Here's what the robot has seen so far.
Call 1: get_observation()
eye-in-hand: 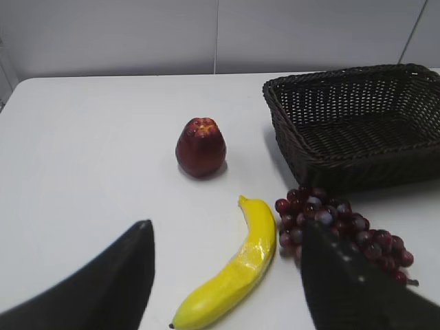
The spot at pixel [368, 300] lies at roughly 7 cm from the camera.
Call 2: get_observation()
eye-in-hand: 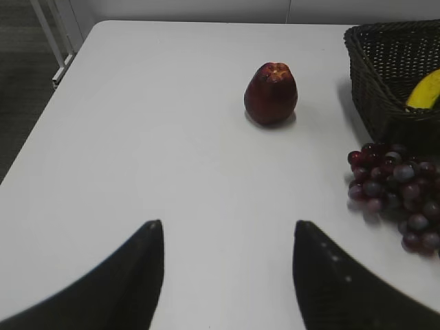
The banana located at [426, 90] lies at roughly 44 cm from the camera.
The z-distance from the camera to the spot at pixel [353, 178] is 43 cm.
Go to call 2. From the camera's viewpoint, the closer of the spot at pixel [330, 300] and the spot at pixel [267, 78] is the spot at pixel [330, 300].
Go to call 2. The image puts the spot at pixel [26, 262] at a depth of 36 cm.
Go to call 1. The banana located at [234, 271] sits 36 cm from the camera.
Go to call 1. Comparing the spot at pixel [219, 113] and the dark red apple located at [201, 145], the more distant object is the spot at pixel [219, 113].
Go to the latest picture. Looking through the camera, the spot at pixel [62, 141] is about 48 cm away.
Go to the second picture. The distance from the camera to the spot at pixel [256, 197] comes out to 41 cm.
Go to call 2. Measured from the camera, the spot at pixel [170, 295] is 34 cm away.
